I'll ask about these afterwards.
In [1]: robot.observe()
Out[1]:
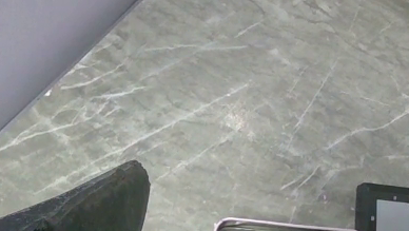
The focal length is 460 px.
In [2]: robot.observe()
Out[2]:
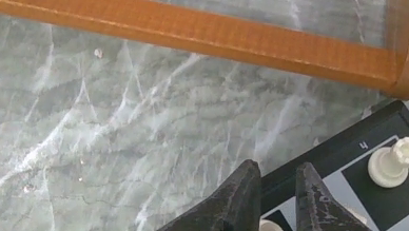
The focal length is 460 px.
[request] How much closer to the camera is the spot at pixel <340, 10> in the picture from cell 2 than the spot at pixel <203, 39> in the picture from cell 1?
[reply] 20.4 centimeters
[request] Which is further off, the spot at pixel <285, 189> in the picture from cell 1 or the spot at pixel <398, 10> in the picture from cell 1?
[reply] the spot at pixel <398, 10> in the picture from cell 1
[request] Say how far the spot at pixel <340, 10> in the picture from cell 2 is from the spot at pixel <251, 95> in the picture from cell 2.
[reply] 7.1 centimeters
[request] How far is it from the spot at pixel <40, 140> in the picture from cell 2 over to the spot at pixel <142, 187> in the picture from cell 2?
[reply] 5.1 centimeters
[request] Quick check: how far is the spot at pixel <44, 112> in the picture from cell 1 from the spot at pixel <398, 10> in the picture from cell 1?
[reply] 35.8 centimeters
